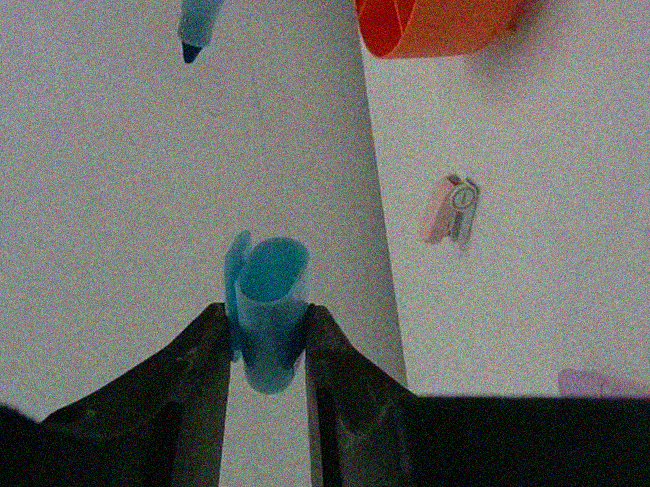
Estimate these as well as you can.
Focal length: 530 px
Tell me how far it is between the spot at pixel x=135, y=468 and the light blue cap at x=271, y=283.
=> Going straight from the spot at pixel x=135, y=468 to the light blue cap at x=271, y=283 covers 7.2 cm.
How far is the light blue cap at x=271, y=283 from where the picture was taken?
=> The light blue cap at x=271, y=283 appears at a camera distance of 12.5 cm.
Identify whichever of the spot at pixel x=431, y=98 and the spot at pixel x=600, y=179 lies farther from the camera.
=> Of the two, the spot at pixel x=431, y=98 and the spot at pixel x=600, y=179, the farther is the spot at pixel x=431, y=98.
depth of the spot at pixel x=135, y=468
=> The spot at pixel x=135, y=468 appears at a camera distance of 5.5 cm.
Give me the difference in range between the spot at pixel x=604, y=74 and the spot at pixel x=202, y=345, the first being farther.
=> Measured from the camera, the spot at pixel x=604, y=74 sits behind the spot at pixel x=202, y=345 by 21.7 cm.
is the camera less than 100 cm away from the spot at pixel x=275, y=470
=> Yes.
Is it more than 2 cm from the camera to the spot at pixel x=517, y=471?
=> Yes.
